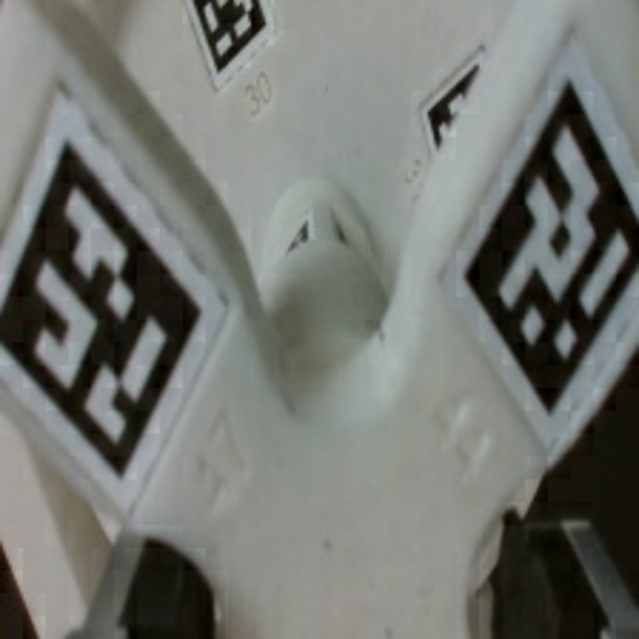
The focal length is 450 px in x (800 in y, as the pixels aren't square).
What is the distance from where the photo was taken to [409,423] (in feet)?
0.215

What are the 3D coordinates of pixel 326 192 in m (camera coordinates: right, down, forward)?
(0.001, -0.025, 0.167)

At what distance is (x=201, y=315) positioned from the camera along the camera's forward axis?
0.061m

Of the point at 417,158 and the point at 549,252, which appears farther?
the point at 417,158

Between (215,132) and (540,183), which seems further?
(215,132)

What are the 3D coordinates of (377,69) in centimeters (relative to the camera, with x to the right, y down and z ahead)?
(1.9, -5.0, 16.3)

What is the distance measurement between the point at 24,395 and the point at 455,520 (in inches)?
2.50

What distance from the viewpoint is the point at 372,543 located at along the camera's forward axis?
0.232ft

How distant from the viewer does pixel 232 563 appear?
0.224ft

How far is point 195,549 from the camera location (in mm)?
67

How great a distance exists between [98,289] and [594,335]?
7.0 cm

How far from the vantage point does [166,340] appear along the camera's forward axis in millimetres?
61

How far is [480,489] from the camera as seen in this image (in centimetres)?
6.8

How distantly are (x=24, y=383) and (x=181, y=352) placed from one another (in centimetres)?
2.2

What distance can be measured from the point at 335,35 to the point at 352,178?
0.029 m

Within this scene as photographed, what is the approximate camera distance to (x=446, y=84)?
0.540 ft

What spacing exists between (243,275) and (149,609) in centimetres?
3.0

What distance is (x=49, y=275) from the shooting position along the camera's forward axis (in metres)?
0.061

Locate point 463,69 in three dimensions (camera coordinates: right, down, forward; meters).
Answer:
(0.051, -0.050, 0.164)

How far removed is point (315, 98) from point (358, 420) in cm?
11.1

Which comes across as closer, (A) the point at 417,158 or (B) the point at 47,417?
(B) the point at 47,417
